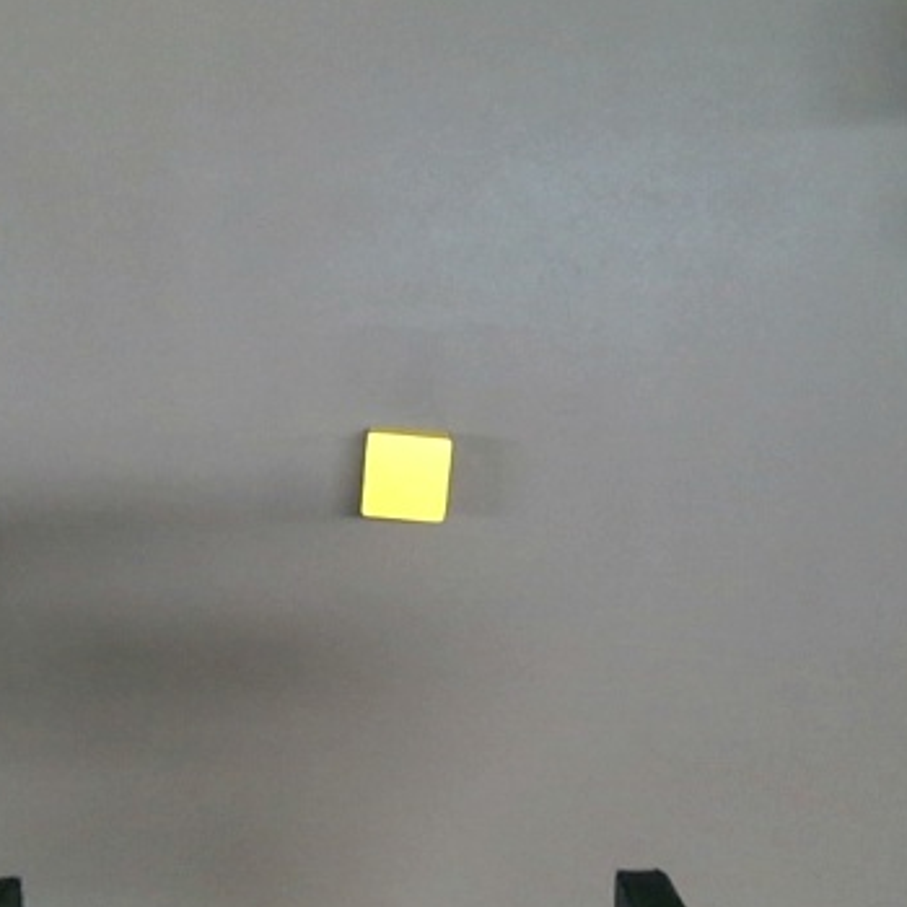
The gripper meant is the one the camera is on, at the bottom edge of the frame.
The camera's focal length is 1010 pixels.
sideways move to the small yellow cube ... Right 2.7 centimeters.
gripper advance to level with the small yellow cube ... 42.4 centimeters.
